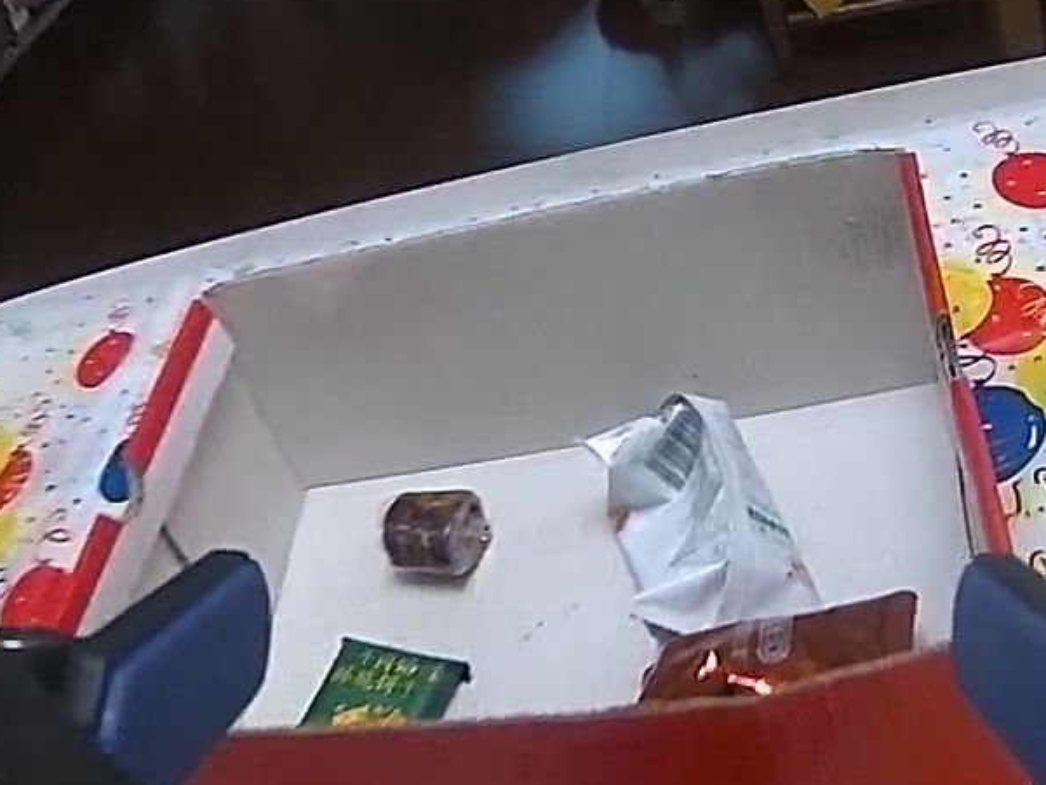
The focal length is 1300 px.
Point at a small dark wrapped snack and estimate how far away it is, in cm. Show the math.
Pixel: (437, 530)
Edge pixels: (382, 537), (491, 537)
Size in pixels = 491 - 382 = 109 px
True size ≈ 4.2 cm
Depth = focal length * true size / size in pixels = 1300 * 4.2 / 109 = 50.1 cm
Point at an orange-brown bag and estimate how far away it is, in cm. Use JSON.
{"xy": [768, 646], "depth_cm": 34.7}
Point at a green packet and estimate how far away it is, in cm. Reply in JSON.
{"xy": [380, 681], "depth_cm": 43.2}
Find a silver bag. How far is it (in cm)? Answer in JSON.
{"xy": [707, 521], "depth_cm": 42.7}
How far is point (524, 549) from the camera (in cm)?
48.5
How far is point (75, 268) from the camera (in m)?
2.422
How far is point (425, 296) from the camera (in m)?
0.489
